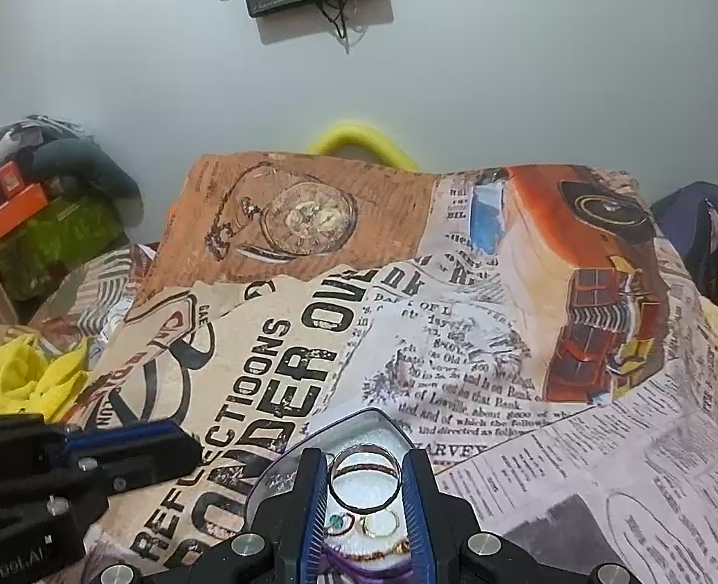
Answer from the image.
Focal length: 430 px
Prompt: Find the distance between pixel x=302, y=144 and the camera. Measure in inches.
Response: 54.8

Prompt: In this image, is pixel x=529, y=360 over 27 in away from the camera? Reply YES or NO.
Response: NO

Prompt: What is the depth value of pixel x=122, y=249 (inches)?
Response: 39.0

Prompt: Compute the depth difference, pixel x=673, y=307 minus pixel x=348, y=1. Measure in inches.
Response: -29.7

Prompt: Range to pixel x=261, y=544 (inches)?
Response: 2.8

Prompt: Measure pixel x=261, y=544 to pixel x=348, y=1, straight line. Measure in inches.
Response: 54.6

